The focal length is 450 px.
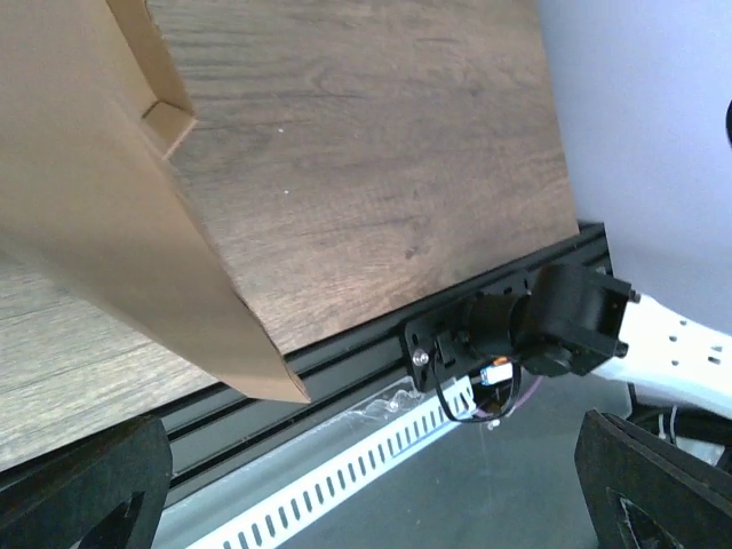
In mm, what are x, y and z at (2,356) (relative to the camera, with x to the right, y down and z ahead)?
(-206, 43, 248)

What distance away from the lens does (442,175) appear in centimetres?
46.0

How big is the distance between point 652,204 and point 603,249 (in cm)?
8.8

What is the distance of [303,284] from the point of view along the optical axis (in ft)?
1.187

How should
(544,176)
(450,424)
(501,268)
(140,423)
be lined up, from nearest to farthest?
(140,423) < (450,424) < (501,268) < (544,176)

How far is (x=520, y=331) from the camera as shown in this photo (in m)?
0.371

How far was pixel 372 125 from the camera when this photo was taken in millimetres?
411

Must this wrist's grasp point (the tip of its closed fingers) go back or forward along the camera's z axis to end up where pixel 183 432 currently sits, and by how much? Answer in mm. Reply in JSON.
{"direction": "forward", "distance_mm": 207}

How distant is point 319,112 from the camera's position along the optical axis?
1.240 feet

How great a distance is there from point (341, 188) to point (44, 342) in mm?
239

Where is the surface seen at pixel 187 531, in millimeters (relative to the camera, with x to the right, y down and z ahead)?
(-123, 170, 298)

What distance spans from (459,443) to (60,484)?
432 mm

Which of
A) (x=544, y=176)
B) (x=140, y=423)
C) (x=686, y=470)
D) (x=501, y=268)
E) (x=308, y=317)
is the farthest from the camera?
(x=544, y=176)

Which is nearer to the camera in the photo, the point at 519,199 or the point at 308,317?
the point at 308,317

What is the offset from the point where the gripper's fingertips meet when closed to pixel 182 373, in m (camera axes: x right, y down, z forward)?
(-0.128, 0.030, 0.208)

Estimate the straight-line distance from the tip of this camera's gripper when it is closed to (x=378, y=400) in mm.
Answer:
306

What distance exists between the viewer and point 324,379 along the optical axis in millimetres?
367

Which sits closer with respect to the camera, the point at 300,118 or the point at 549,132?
the point at 300,118

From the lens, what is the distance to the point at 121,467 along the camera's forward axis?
0.078 metres

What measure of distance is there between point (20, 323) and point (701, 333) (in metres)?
0.457

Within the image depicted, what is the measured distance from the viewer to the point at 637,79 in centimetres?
56.3

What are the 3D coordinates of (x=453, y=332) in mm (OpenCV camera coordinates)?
(81, 53, 440)

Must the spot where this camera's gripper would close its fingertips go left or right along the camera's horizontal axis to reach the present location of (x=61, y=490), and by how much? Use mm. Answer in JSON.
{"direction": "left", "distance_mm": 45}

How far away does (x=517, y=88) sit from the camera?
54.5cm

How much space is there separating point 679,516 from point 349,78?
1.316 ft

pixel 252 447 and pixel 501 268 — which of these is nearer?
pixel 252 447

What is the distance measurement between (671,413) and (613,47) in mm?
504
